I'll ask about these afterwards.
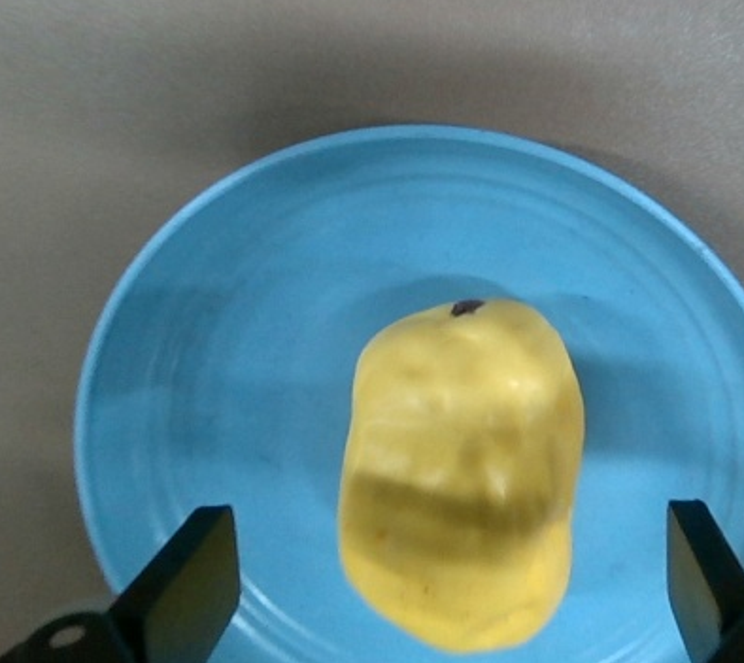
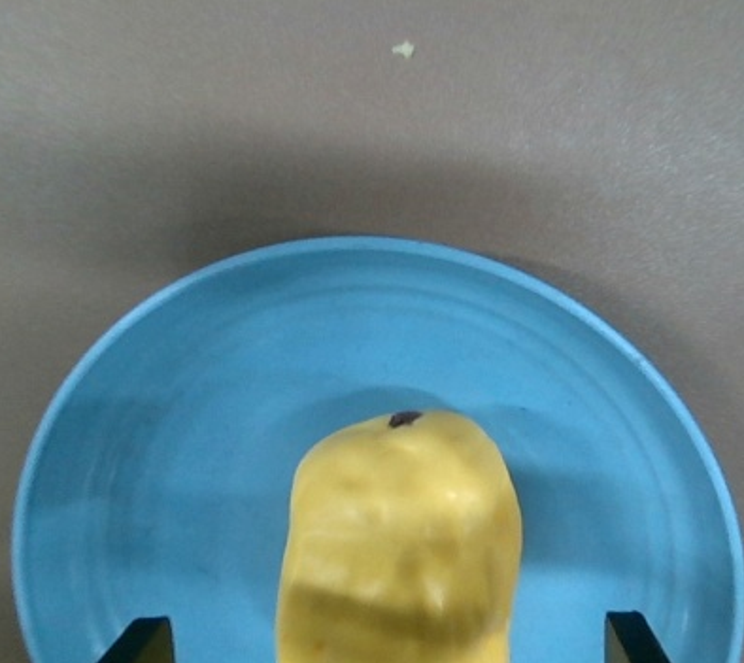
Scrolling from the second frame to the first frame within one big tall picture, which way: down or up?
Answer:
down
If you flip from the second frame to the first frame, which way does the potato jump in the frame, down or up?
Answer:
up
